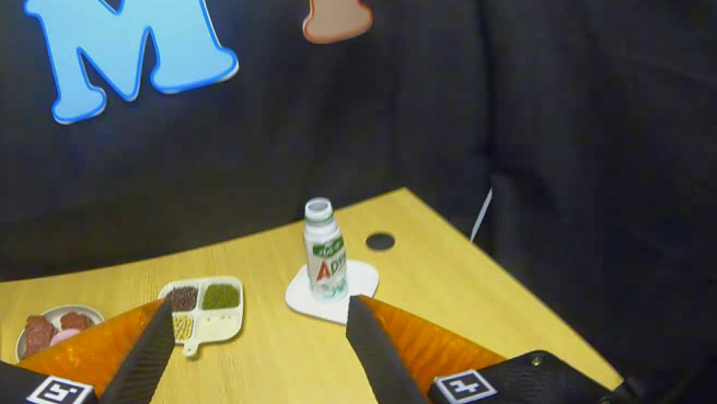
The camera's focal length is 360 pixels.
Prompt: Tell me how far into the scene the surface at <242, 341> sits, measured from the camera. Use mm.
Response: The estimated depth of the surface at <242, 341> from the camera is 449 millimetres.

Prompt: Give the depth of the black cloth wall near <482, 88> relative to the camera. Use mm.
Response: The camera's distance to the black cloth wall near <482, 88> comes out to 636 millimetres.

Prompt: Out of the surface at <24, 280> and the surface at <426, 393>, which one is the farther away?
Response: Between the surface at <426, 393> and the surface at <24, 280>, the one that lies farther from the camera is the surface at <24, 280>.

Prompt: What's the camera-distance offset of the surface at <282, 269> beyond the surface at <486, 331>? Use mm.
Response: How much farther the surface at <282, 269> is than the surface at <486, 331> from the camera: 143 millimetres.

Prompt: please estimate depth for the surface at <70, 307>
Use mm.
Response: The surface at <70, 307> sits 437 millimetres from the camera.

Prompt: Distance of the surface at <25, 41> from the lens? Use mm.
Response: The camera's distance to the surface at <25, 41> comes out to 316 millimetres.

